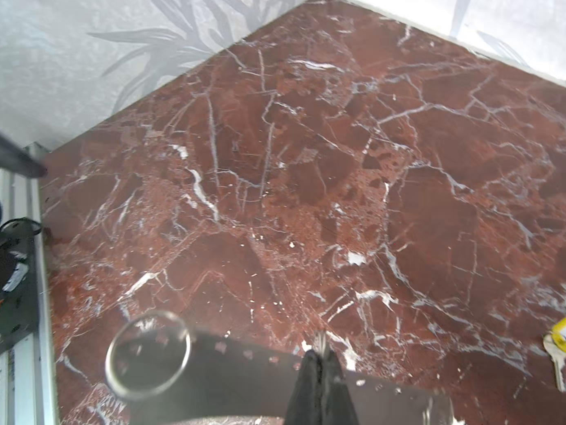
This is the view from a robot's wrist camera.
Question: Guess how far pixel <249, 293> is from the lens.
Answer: Relative to the camera, pixel <249, 293> sits at a depth of 32.4 centimeters.

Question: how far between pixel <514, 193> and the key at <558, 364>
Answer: Going straight from pixel <514, 193> to the key at <558, 364> covers 16.3 centimeters.

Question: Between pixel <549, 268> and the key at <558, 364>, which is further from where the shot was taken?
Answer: Of the key at <558, 364> and pixel <549, 268>, the more remote from the camera is pixel <549, 268>.

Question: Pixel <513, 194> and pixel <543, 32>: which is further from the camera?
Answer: Depth comparison of pixel <513, 194> and pixel <543, 32>: the farther is pixel <543, 32>.

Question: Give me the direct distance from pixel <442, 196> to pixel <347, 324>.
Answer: A straight line from pixel <442, 196> to pixel <347, 324> would be 17.8 centimeters long.

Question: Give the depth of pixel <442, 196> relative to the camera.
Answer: From where the picture was taken, pixel <442, 196> is about 30.7 centimeters away.

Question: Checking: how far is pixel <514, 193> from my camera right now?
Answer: Relative to the camera, pixel <514, 193> sits at a depth of 28.2 centimeters.

